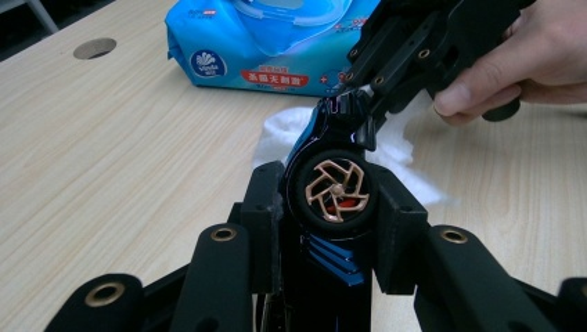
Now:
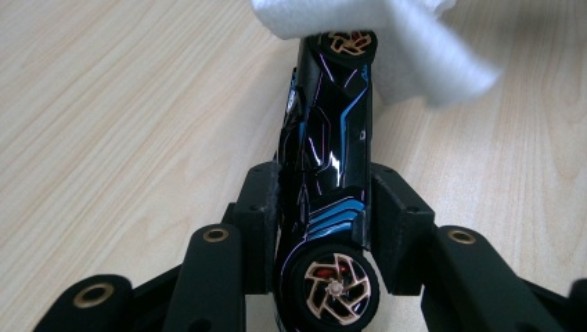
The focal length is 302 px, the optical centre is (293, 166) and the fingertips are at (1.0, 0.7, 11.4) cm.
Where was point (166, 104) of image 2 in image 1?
[153, 207]
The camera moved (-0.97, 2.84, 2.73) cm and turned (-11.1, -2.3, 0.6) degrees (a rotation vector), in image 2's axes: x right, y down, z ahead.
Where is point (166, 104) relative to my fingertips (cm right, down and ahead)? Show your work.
In image 1: (153, 207)
Lens distortion: small
With the camera's turn undone = (153, 207) rotated by (11.1, 2.3, -0.6) degrees = (169, 149)
Parallax in y = 149 - 104 = 45 px
Pixels from centre = 149 - 166 = -17 px
Depth = (focal length * move down - pixels from centre * move ahead) / parallax = (302 * 2.84 - (-17) * 2.73) / 45 = (857.68 - (-46.41)) / 45 = 904.09 / 45 = 20.1 cm
Right of the camera = (x - centre x) * depth / focal length = (166 - 293) * 20.1 / 302 = -8.5 cm
Down from the camera = (y - centre y) * depth / focal length = (104 - 166) * 20.1 / 302 = -4.1 cm
Offset = (right, down, depth) - fingertips = (-8.5, -4.1, 20.1) - (1.0, 0.7, 11.4) = (-9.5, -4.8, 8.7) cm
Between the fingers? no
